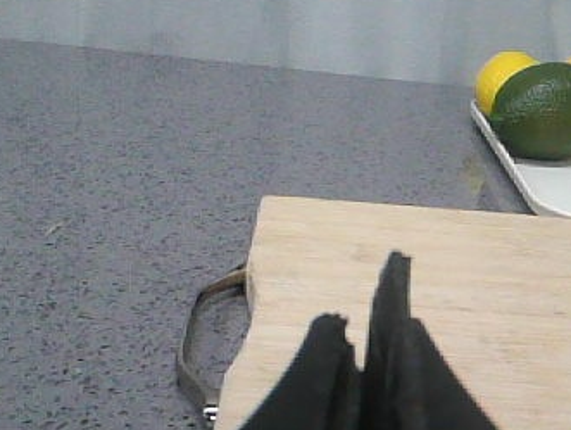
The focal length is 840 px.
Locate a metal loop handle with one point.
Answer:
[207, 344]

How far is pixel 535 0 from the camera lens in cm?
75.0

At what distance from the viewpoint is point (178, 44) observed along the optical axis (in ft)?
2.532

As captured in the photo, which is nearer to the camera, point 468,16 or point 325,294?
point 325,294

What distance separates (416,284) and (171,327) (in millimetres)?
99

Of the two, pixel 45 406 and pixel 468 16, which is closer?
pixel 45 406

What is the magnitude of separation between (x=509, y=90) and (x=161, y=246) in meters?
0.274

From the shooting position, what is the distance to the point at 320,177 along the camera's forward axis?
19.93 inches

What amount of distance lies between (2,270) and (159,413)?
12.4 centimetres

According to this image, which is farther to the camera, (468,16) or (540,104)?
(468,16)

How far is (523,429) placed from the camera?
25.6 centimetres

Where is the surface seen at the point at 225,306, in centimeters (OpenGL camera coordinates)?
(-2.4, -3.7, -34.9)

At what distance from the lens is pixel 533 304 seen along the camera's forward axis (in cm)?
33.3

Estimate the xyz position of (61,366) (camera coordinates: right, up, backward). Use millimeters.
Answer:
(-76, -52, -303)

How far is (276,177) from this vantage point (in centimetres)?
50.1

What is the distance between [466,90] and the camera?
2.487 ft

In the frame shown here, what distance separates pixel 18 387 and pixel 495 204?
0.287m

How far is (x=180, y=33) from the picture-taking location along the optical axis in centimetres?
76.8
